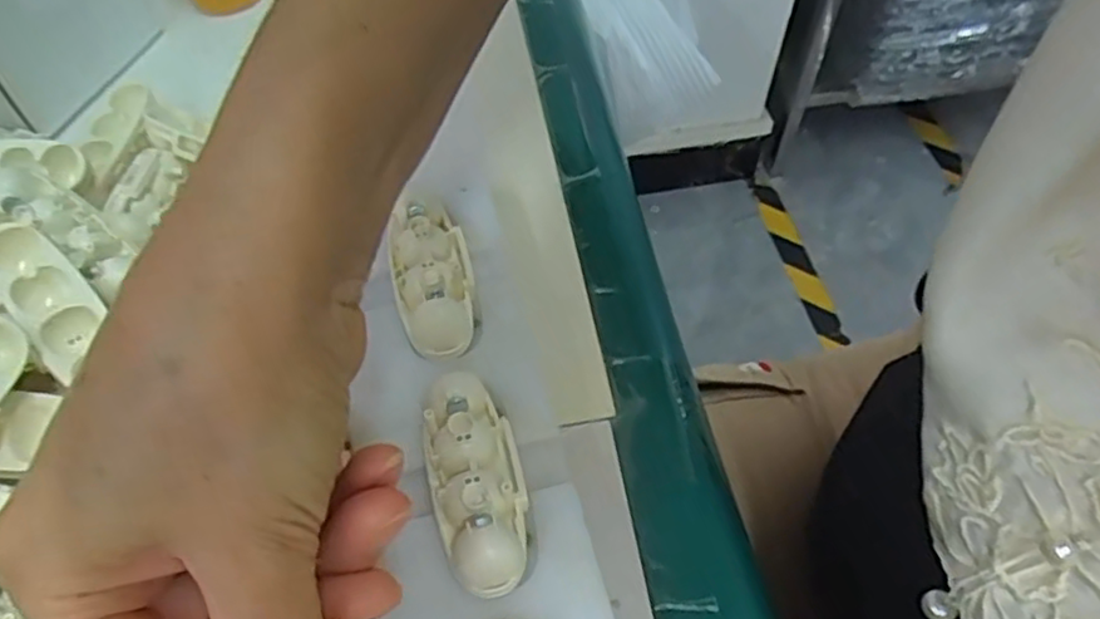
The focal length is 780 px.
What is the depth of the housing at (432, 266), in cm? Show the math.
Edges: (417, 193), (447, 358)
Actual size ≈ 5.4 cm
Size in the image = √((447 - 417)² + (358 - 193)²) = 168 px
Depth = focal length · actual size / size in the image = 780 · 5.4 / 168 = 25.1 cm
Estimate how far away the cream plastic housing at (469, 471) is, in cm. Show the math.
Edges: (451, 373), (502, 595)
Actual size ≈ 6.3 cm
Size in the image = √((502 - 451)² + (595 - 373)²) = 228 px
Depth = focal length · actual size / size in the image = 780 · 6.3 / 228 = 21.6 cm
